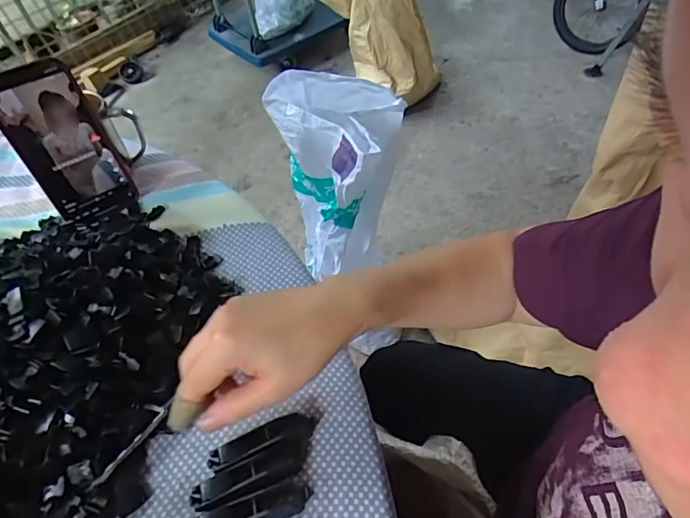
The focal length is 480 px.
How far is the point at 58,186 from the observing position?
51.1cm

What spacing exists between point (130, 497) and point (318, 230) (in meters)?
0.817

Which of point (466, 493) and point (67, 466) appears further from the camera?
point (466, 493)

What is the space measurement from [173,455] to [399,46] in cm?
172.4

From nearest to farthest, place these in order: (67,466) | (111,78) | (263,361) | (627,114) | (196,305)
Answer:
(263,361), (67,466), (196,305), (627,114), (111,78)

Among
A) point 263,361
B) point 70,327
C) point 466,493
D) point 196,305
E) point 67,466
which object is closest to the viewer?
point 263,361

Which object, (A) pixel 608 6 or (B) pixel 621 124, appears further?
(A) pixel 608 6

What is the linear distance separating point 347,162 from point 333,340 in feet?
2.050

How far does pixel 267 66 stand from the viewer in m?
2.379

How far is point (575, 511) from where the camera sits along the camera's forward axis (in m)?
0.288

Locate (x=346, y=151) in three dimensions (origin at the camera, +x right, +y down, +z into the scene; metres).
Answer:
(0.003, -0.200, 0.889)

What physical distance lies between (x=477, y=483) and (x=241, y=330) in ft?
1.291

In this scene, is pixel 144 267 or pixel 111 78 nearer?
pixel 144 267

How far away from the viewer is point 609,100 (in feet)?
6.260

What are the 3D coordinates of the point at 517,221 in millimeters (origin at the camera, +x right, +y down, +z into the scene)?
(594, -129, 1610)

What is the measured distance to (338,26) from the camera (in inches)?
95.02

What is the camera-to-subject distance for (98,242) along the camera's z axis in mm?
444

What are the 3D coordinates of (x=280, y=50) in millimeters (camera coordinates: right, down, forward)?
(-311, -1010, 2312)

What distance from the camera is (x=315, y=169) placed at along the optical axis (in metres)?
0.995

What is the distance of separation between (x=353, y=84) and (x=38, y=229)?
0.664 meters

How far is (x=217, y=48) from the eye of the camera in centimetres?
243.4

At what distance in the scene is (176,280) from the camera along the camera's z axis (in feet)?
1.468

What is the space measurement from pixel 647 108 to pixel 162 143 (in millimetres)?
1966
